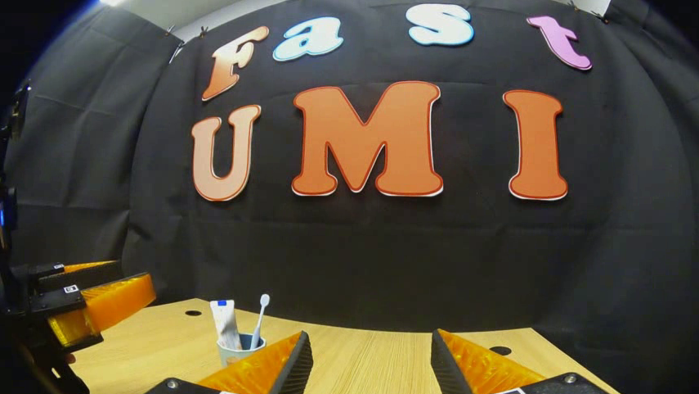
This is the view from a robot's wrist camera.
In this image, the depth of the spot at pixel [203, 339] is roughly 0.475 meters.
The depth at the spot at pixel [557, 315] is 0.464 meters.
The spot at pixel [335, 224] appears at a camera distance of 0.639 meters.
Of the spot at pixel [358, 36] and the spot at pixel [339, 349], nearest the camera position is the spot at pixel [339, 349].
Taking the spot at pixel [433, 137] as the reference, the spot at pixel [208, 160] is farther away by 0.189 meters.
